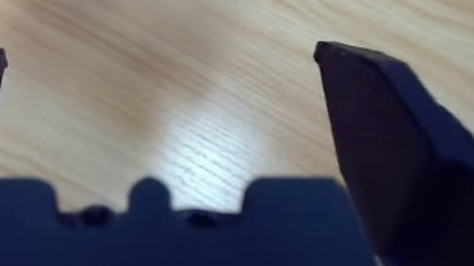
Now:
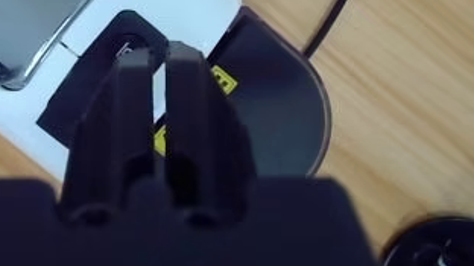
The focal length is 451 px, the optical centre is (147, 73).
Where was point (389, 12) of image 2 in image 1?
out of view
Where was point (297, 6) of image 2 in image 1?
out of view
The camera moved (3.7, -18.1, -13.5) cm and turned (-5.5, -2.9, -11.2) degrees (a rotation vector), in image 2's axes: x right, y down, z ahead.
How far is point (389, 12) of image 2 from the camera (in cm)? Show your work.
In image 1: out of view, so can't triangulate
Depth ~ 34.1 cm
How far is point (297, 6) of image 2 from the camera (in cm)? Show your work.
In image 1: out of view, so can't triangulate
Depth ~ 34.4 cm
